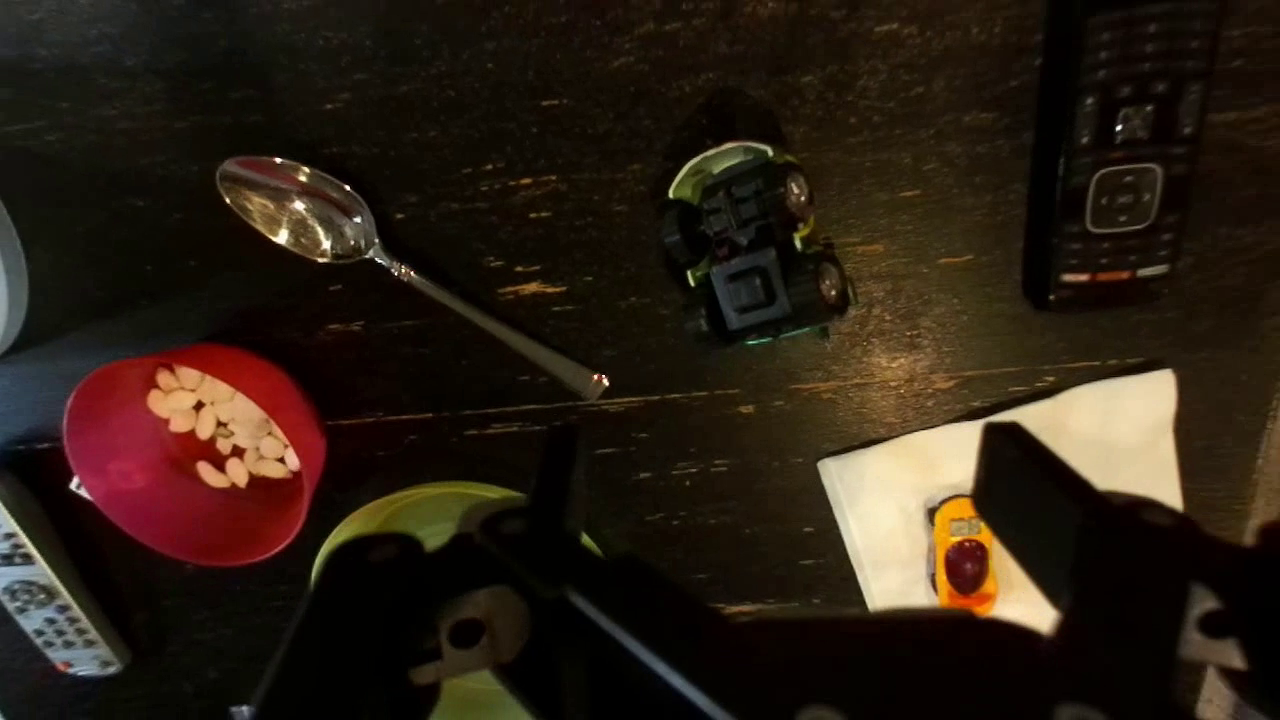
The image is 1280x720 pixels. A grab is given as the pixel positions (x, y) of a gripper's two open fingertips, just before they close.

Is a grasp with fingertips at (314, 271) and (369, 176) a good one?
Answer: Yes

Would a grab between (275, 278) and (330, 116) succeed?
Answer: Yes

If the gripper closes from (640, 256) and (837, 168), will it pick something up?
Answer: Yes

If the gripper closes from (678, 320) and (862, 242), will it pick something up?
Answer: Yes

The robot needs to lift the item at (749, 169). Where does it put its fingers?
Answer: [[671, 302], [858, 231]]

